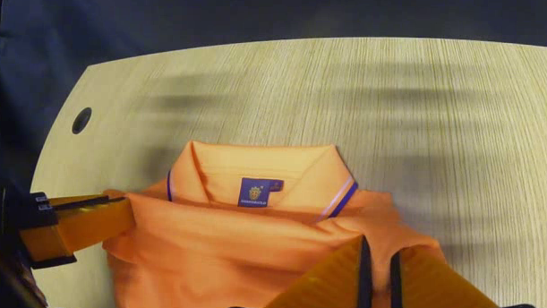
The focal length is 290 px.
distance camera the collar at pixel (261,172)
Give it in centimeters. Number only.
25.2
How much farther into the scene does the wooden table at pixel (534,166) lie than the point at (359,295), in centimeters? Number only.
7.0
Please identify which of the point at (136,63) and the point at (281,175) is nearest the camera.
point at (281,175)
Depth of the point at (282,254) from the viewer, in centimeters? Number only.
20.2
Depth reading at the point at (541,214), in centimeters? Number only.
14.8
